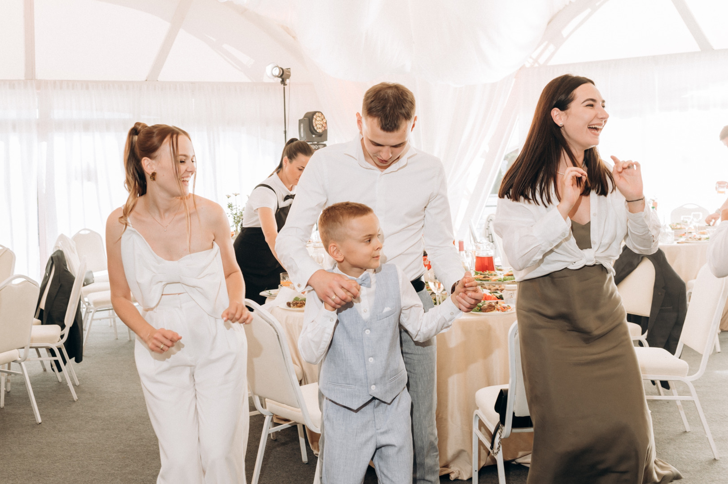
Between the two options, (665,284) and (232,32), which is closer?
(665,284)

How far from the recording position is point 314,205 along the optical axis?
1.92 meters

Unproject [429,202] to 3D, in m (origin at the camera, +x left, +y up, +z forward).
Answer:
(-0.23, 0.14, 2.00)

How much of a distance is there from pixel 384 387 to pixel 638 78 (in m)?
7.19

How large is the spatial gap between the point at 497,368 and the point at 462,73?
294 centimetres

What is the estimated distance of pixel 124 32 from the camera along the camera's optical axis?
27.1 ft

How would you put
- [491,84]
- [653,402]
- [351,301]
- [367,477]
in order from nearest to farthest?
[351,301]
[367,477]
[653,402]
[491,84]

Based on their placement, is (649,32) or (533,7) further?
(649,32)

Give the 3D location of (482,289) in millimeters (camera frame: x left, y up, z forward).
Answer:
(-669, -267, 3230)

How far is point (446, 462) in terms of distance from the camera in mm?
2777

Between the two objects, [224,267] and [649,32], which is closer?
[224,267]

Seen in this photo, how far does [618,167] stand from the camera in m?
1.89

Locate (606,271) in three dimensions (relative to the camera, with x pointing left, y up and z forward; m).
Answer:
(-0.83, -0.10, 1.96)

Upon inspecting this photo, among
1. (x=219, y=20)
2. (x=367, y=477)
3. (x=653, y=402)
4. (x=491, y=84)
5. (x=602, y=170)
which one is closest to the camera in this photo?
(x=602, y=170)

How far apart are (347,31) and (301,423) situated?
9.97 ft

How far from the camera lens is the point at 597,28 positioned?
7.78 m

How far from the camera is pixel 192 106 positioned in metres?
8.46

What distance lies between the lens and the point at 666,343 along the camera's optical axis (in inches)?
153

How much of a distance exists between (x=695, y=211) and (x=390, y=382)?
6.70 meters

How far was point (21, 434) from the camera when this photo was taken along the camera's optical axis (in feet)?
11.8

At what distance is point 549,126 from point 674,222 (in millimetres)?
5812

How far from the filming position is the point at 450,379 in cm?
273

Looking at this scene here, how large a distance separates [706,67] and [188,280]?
24.7 ft
